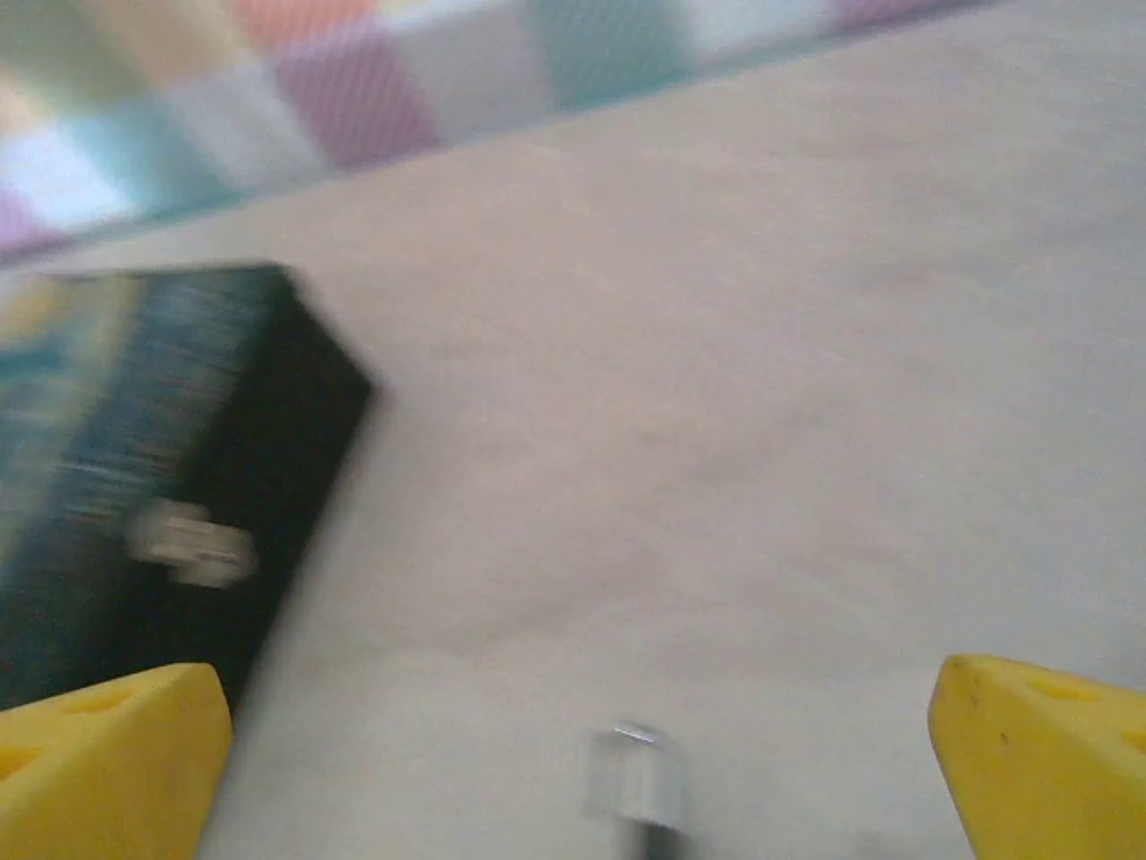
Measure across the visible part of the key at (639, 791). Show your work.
Actual size ≈ 3.2 cm
Endpoints: (586, 791), (686, 791)
Size in pixels = 686 − 586 = 100 px
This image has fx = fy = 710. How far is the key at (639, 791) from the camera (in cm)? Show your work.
Depth = focal length × actual size / size in pixels = 710 × 3.2 / 100 = 22.7 cm
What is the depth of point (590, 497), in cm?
28.8
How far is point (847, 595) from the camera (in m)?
0.236
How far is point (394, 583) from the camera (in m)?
0.294
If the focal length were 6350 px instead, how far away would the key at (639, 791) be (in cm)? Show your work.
Depth = focal length × actual size / size in pixels = 6350 × 3.2 / 100 = 203.2 cm
